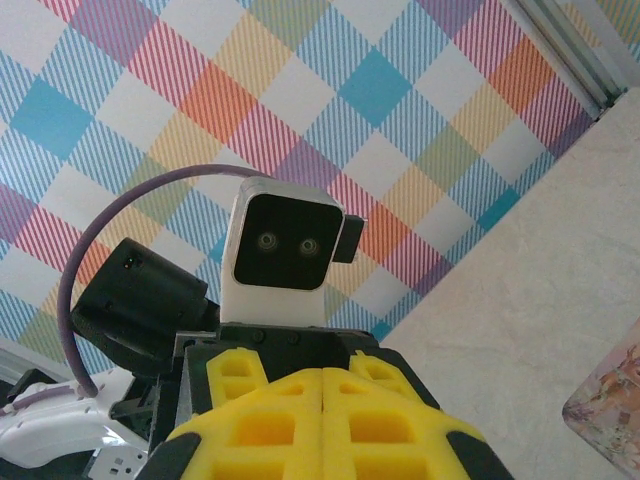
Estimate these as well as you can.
what depth is the surface at (385, 113) at
Use centimetres. Roughly is fine.
Answer: 64 centimeters
What's the depth to the surface at (388, 448), in centimetres? Roughly is fine.
Answer: 6 centimeters
The surface at (25, 395) vs the surface at (251, 131), which is nearer the lens?
Answer: the surface at (25, 395)
Does the camera see the surface at (149, 209) from a shorter distance than the surface at (239, 321)? (Y/N)
Answer: N
Tell me the distance between the surface at (388, 448) and the surface at (149, 209). Use centimetres. Roughly is fine.
Answer: 66 centimeters
Camera distance of the surface at (360, 231), in centimetres? Roughly is fine.
Answer: 18 centimeters
Determine the distance from the surface at (385, 113) to the surface at (239, 321). Use centimetres. Roughly is fine.
Answer: 55 centimeters
What is the direct line distance between the surface at (360, 231) and the surface at (25, 395), in centimetres? Roughly is fine.
Answer: 38 centimeters
